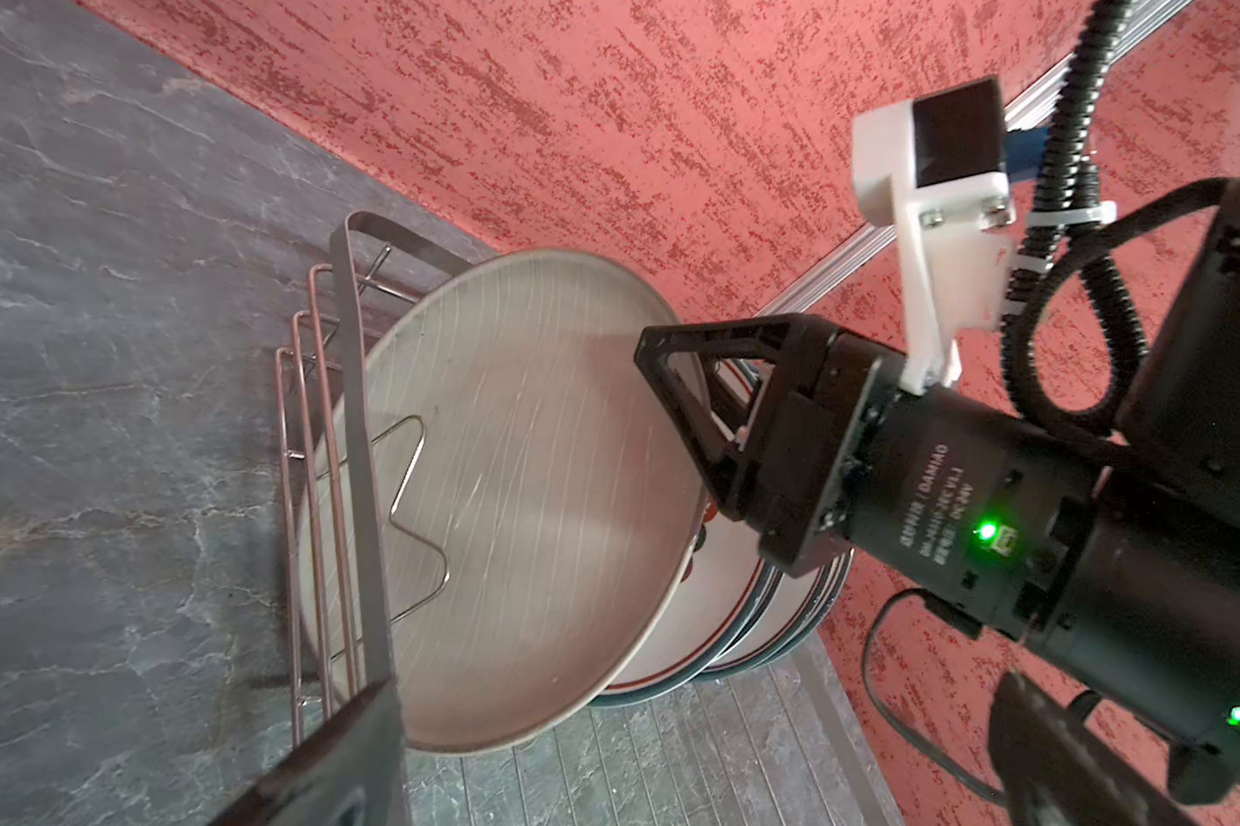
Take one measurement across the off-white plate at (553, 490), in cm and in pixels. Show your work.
Real span ≈ 19.7 cm
Opposite edges: (513, 255), (564, 717)
Apparent span = √((564 − 513)² + (717 − 255)²) = 465 px
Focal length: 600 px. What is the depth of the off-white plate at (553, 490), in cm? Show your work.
Distance from the camera = focal length × real span / apparent span = 600 × 19.7 / 465 = 25.4 cm
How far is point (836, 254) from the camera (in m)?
0.926
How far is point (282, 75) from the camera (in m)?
0.471
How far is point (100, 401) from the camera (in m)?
0.260
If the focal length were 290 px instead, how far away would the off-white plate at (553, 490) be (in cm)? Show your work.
Distance from the camera = focal length × real span / apparent span = 290 × 19.7 / 465 = 12.3 cm
